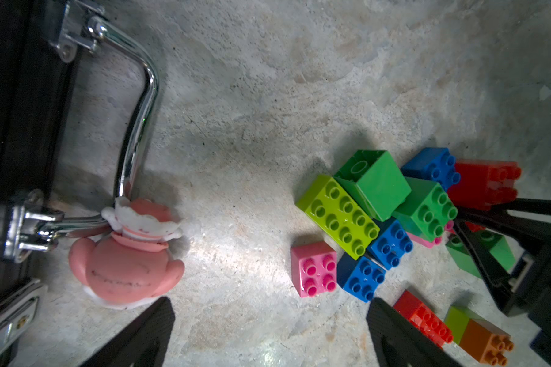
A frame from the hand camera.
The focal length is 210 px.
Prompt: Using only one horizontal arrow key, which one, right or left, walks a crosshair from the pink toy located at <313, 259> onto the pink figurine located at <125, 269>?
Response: left

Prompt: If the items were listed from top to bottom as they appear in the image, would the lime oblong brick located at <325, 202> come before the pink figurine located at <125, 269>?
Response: yes

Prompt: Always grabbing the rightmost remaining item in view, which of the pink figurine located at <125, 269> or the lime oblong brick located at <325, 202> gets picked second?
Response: the pink figurine

